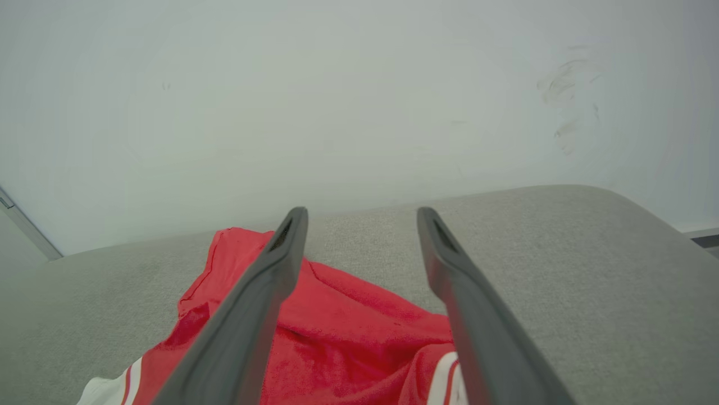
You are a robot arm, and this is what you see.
1. I need to know if the plain pale wall at (359, 84) is closer than 29 inches to the camera. Reply YES or NO.
YES
2. Can you tell if the point at (488, 233) is closer to the camera than the point at (585, 138)? Reply YES or NO.
YES
3. Camera distance of the point at (542, 151)? Tell me briefly.
21.4 inches from the camera.
4. Does the camera see the point at (295, 223) at a greater distance than the point at (215, 68)? Reply YES or NO.
NO
5. How far away does the point at (646, 176) sit from the point where this was shot? Tell me briefly.
Its depth is about 21.8 inches.
6. Along the viewing direction, how far away is the point at (556, 275)? Tell me briefly.
It's roughly 10.3 inches from the lens.
